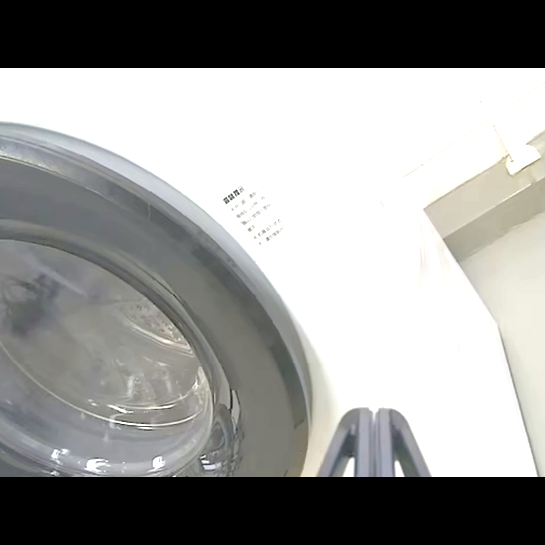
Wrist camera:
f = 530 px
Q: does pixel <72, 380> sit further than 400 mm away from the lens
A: yes
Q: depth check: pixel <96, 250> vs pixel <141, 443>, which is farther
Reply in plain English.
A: Seen from the camera, of pixel <96, 250> and pixel <141, 443> the further one is pixel <141, 443>.
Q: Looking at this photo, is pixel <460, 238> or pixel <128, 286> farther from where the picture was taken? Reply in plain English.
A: In terms of distance to the camera, between pixel <460, 238> and pixel <128, 286> the larger belongs to pixel <460, 238>.
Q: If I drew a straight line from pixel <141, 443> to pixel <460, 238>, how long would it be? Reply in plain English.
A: The distance separating pixel <141, 443> and pixel <460, 238> is roughly 804 mm.
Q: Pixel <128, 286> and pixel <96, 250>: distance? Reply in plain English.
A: The distance from pixel <128, 286> to pixel <96, 250> is 53 mm.
